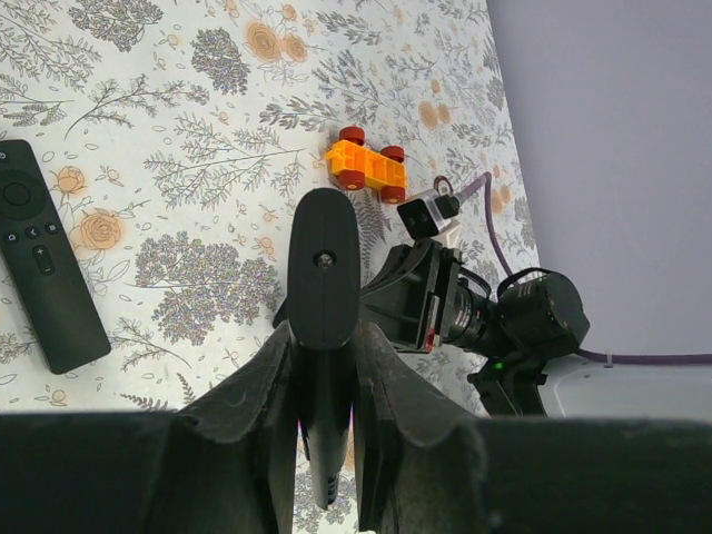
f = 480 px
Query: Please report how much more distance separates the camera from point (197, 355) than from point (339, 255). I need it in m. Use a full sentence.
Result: Point (197, 355) is farther from the camera than point (339, 255) by 0.274m.
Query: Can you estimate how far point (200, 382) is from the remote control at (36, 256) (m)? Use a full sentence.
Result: The remote control at (36, 256) and point (200, 382) are 0.148m apart.
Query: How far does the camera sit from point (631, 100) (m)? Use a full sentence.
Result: The camera depth at point (631, 100) is 0.725m.
